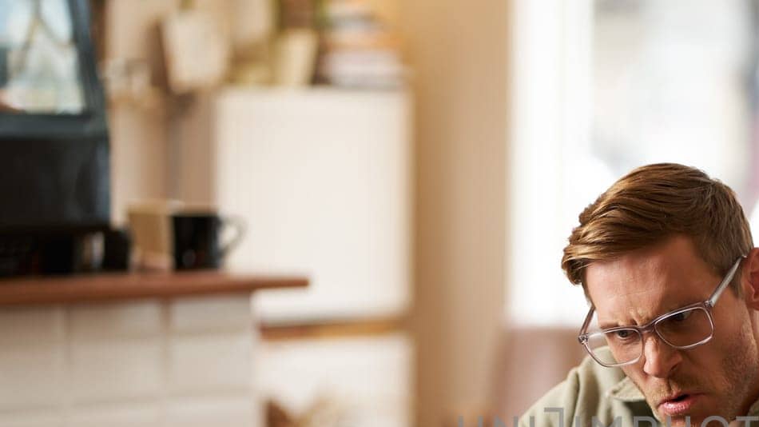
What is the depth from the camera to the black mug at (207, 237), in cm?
467.8
